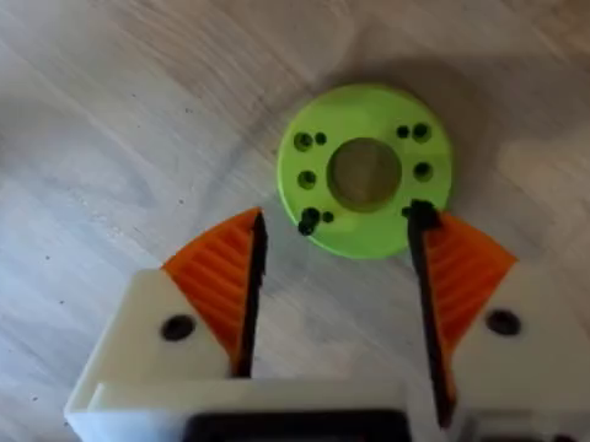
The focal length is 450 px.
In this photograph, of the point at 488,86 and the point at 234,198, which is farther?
the point at 234,198

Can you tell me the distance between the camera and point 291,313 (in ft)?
0.88

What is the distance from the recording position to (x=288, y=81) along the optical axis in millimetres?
240

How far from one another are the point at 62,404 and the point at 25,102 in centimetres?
19.1

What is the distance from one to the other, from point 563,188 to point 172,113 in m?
0.21

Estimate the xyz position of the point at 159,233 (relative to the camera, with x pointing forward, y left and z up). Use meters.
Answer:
(0.269, 0.078, -0.007)

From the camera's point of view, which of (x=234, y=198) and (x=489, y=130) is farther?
(x=234, y=198)

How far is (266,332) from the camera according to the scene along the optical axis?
0.891 feet

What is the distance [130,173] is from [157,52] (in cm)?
6.9

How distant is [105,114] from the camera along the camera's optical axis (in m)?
0.26

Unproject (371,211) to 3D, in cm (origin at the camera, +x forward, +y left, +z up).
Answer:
(22.8, -3.9, 0.5)

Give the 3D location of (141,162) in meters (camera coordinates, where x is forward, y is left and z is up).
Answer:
(0.262, 0.086, 0.033)

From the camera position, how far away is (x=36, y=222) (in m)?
0.28

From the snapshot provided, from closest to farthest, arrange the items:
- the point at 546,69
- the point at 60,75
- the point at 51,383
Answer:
the point at 546,69
the point at 60,75
the point at 51,383

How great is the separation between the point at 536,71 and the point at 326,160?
116 millimetres

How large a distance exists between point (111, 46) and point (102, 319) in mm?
161

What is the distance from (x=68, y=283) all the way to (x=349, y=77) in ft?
0.68

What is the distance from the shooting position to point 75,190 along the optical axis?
0.891ft

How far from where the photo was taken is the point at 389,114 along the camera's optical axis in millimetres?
217

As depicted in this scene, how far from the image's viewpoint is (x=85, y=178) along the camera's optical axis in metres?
0.27

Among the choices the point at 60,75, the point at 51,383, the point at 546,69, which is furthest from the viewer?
the point at 51,383

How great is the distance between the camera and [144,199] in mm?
266

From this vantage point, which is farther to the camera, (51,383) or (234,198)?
(51,383)
